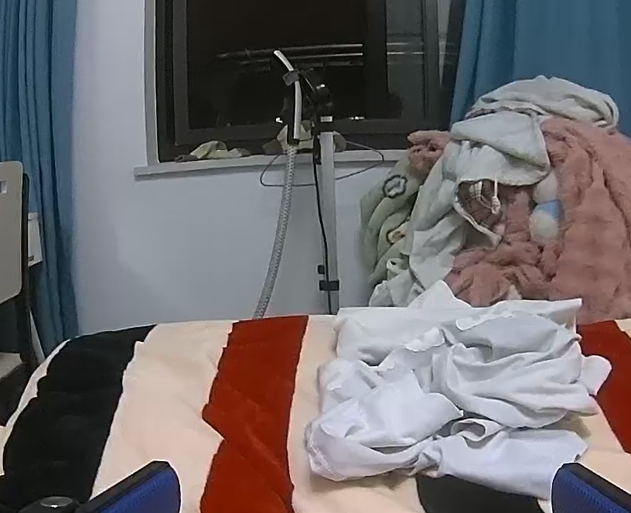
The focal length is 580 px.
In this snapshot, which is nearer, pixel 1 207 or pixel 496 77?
pixel 1 207

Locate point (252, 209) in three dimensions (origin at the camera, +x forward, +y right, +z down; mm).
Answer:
(1814, -197, -148)

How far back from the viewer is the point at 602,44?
5.173 ft

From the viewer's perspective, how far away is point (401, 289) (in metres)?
1.358

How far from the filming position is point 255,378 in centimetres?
59.2

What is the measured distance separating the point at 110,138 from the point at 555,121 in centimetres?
135.9

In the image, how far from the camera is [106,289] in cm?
189.0

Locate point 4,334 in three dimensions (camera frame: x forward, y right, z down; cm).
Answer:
(169.8, -102.5, 22.4)

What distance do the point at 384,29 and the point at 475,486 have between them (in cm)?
169.6

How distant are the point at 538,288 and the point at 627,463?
0.826 m

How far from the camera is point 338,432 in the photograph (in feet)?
1.442

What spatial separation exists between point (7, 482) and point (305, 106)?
4.227 feet

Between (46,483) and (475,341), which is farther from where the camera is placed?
(475,341)

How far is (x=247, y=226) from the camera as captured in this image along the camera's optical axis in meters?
1.822

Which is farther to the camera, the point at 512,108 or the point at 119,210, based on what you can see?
the point at 119,210

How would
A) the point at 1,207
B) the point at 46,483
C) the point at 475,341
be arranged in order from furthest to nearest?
the point at 1,207 → the point at 475,341 → the point at 46,483

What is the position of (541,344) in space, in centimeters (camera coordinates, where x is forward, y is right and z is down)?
(50.3, 20.7, 7.9)

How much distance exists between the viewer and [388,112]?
73.87 inches

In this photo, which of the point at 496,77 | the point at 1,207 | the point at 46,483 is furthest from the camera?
the point at 496,77

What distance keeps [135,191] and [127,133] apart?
195 millimetres

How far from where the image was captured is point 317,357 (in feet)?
2.087

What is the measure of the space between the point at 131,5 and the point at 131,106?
0.357m

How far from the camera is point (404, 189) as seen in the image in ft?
4.876
